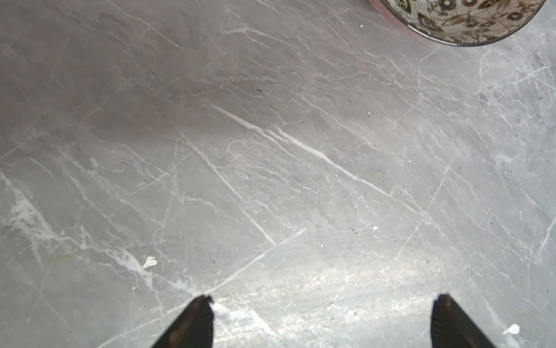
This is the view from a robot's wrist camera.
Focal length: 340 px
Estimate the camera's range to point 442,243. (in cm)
22.2cm
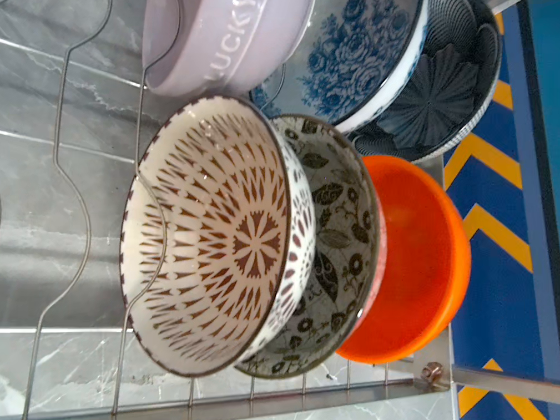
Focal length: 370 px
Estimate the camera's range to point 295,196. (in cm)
13.3cm
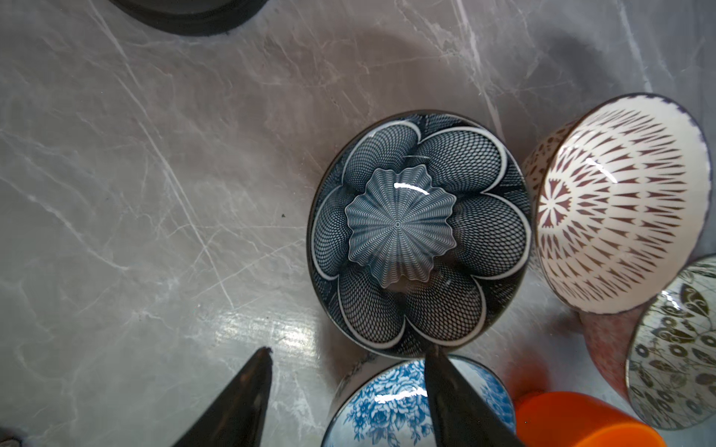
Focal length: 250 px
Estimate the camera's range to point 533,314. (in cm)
20.7cm
